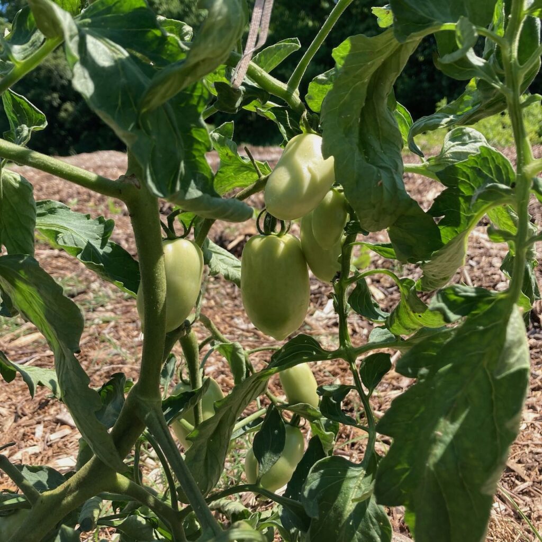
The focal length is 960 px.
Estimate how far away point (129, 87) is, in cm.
46.4
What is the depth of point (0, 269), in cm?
56.8
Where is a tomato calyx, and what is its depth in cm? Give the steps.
Location: (272, 225)
Edges: (255, 219), (289, 230)
Size in the image = √((289 - 255)² + (230 - 219)²) = 36 px
Real size ≈ 2.5 cm
Depth = focal length · real size / size in the image = 960 · 2.5 / 36 = 66.7 cm
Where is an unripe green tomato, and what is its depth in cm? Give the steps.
Location: (274, 285)
Edges: (270, 235), (279, 340)
Size in the image = √((279 - 270)² + (340 - 235)²) = 105 px
Real size ≈ 7.1 cm
Depth = focal length · real size / size in the image = 960 · 7.1 / 105 = 64.9 cm
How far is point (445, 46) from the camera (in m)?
0.572
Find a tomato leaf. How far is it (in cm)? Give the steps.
Location: (378, 130)
Edges: (363, 36), (371, 231)
Size in the image = √((371 - 363)² + (231 - 36)²) = 195 px
Real size ≈ 11.1 cm
Depth = focal length · real size / size in the image = 960 · 11.1 / 195 = 54.6 cm
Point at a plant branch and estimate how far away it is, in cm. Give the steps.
Location: (179, 468)
Edges: (141, 405), (216, 535)
Size in the image = √((216 - 141)² + (535 - 405)²) = 150 px
Real size ≈ 9.1 cm
Depth = focal length · real size / size in the image = 960 · 9.1 / 150 = 58.2 cm
